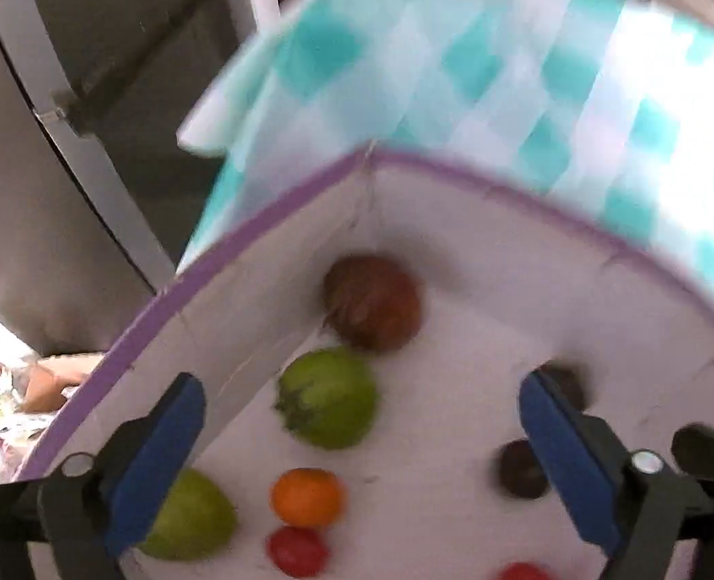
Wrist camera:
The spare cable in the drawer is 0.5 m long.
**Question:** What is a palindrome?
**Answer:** It is a word or phrase that reads the same forwards and backwards.

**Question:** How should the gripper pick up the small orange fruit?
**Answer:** Close the fingers gently around its sides so it isn't squashed.

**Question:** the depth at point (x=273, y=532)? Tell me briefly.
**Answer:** Approximately 20.9cm.

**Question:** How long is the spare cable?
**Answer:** 0.5 m

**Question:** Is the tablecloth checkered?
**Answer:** Yes, it is.

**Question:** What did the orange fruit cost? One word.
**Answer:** Unknown

